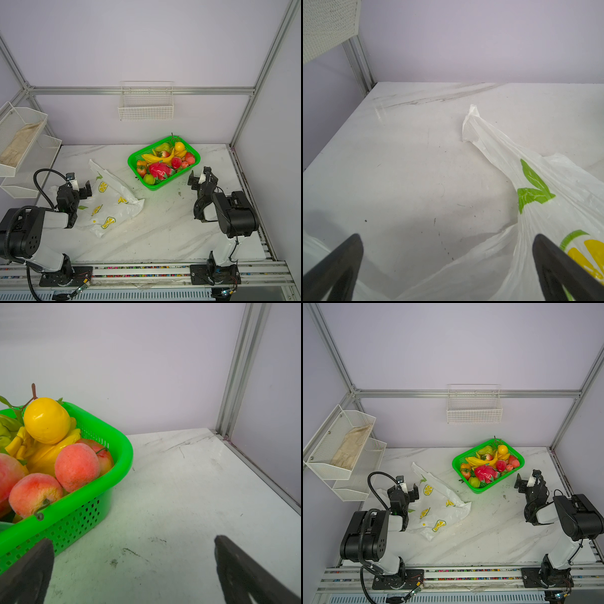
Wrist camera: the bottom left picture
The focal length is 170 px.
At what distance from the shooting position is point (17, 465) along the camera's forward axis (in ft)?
0.49

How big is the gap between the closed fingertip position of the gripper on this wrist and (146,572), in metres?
0.12

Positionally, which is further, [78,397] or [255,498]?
[78,397]

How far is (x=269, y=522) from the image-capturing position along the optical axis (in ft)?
0.82

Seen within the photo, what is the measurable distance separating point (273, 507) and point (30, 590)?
30.5 cm

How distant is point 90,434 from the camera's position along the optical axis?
0.839 feet

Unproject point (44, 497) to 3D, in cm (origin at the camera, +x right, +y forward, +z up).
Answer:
(-8.9, 13.3, -3.4)

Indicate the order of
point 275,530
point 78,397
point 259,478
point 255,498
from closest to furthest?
point 275,530 < point 255,498 < point 259,478 < point 78,397

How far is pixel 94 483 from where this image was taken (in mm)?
148

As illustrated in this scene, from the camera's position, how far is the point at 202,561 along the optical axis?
0.20 meters

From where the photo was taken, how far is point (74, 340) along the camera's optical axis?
30.6cm

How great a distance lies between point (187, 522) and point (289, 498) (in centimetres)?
19.1

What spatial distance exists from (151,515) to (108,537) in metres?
0.06

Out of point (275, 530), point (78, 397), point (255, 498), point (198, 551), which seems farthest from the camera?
point (78, 397)

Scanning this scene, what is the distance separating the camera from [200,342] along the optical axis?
0.37 meters

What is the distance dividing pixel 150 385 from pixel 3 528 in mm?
353

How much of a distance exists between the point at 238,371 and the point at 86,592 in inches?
18.18

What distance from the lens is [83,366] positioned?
1.090 feet

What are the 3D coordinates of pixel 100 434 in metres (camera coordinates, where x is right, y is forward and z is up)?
(-0.073, 0.236, 0.026)

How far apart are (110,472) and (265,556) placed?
0.659 feet

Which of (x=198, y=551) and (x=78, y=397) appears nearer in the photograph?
(x=198, y=551)

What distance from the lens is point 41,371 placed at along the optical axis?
1.038ft

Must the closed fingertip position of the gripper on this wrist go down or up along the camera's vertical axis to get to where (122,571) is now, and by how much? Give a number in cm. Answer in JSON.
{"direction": "down", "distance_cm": 7.2}

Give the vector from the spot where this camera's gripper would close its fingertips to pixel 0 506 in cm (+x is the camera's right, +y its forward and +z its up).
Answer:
(-11.5, 3.5, 0.6)

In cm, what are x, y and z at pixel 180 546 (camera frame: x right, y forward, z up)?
(3.4, 21.1, -10.4)

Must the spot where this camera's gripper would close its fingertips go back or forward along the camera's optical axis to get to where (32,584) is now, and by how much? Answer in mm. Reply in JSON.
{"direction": "back", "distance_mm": 21}

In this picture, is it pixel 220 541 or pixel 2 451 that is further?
pixel 2 451
